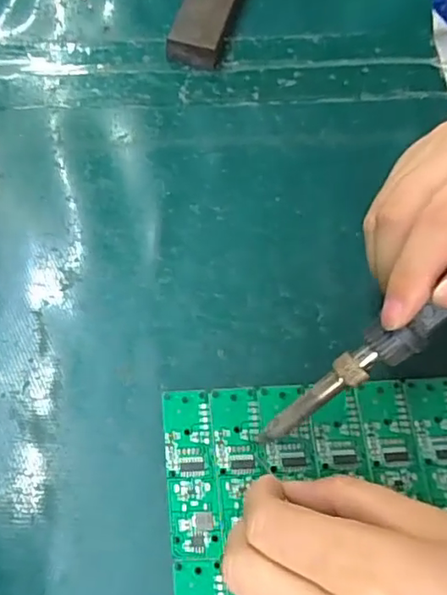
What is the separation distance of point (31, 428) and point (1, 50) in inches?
9.09

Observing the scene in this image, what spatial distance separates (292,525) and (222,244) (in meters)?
0.153

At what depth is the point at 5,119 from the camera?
1.012 feet

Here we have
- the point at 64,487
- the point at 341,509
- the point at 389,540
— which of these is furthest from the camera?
the point at 64,487

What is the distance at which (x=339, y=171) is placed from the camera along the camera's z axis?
12.60 inches

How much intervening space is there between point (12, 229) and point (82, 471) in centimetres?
13.1

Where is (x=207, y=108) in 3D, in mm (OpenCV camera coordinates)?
(-11, -109, 327)

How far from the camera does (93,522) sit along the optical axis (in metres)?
0.237

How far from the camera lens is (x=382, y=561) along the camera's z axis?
0.549ft

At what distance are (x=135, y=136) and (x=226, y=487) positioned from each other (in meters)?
0.193

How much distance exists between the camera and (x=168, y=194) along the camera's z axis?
303 mm

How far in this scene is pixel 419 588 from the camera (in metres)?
0.165

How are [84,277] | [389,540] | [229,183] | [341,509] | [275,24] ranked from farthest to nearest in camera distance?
1. [275,24]
2. [229,183]
3. [84,277]
4. [341,509]
5. [389,540]

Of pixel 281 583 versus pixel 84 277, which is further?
pixel 84 277

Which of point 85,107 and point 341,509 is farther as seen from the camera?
point 85,107

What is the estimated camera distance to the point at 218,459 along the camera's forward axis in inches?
9.59

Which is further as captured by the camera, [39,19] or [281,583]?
[39,19]

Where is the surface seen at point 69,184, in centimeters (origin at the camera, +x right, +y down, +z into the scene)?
(-8.5, -6.2, 29.7)

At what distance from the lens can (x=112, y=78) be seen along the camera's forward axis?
328 mm

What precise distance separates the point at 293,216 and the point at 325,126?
0.200 feet

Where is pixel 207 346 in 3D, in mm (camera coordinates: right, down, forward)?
(-9, 24, 275)

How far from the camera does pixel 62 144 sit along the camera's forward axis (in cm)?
30.4

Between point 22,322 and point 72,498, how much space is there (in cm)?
8.8
